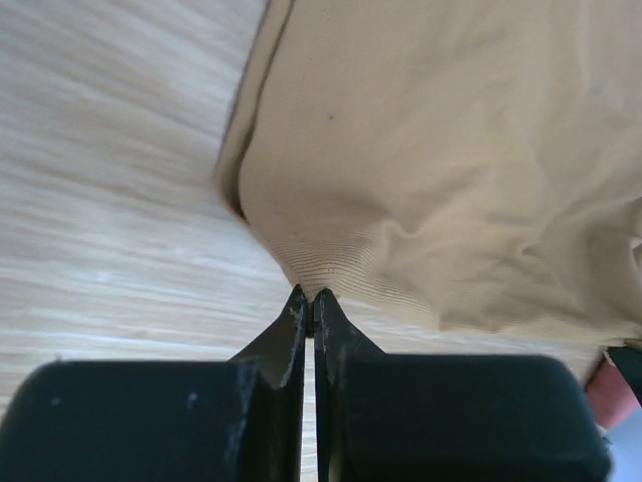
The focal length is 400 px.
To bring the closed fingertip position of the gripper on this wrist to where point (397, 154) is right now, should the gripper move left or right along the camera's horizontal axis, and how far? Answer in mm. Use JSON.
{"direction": "right", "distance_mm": 43}

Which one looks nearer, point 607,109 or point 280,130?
point 280,130

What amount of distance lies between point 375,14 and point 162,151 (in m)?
0.107

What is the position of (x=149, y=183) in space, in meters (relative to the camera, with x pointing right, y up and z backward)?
(-0.069, 0.024, -0.158)

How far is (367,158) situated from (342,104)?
0.030 meters

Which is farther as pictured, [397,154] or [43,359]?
[397,154]

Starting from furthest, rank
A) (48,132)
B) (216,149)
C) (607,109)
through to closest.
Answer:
1. (607,109)
2. (216,149)
3. (48,132)

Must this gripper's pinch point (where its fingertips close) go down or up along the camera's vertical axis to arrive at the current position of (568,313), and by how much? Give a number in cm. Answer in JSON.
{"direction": "down", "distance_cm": 3.6}

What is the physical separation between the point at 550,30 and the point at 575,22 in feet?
0.065

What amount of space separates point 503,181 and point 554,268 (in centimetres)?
10.2

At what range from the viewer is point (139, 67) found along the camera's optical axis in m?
0.138

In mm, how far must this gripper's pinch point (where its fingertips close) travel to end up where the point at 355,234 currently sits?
64

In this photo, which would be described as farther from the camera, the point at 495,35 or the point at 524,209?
the point at 524,209

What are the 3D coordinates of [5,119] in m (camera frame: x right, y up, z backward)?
(-0.104, 0.040, -0.128)

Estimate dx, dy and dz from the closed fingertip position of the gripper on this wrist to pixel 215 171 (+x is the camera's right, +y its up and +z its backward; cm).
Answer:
(-4.2, 4.9, -1.8)

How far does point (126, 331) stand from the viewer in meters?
0.181

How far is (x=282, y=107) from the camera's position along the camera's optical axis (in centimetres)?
16.9

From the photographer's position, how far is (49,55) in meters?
0.126

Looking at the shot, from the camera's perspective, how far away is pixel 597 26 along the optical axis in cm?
23.0

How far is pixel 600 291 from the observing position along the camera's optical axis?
1.015 ft

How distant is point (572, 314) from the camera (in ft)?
0.975

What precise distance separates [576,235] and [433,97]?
0.194 metres

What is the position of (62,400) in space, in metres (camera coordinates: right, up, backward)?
(-0.021, -0.013, -0.032)

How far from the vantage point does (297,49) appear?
162 mm

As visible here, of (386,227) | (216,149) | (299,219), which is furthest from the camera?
(386,227)

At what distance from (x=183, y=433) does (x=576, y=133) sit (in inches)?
12.27

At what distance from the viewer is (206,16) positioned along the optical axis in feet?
0.461
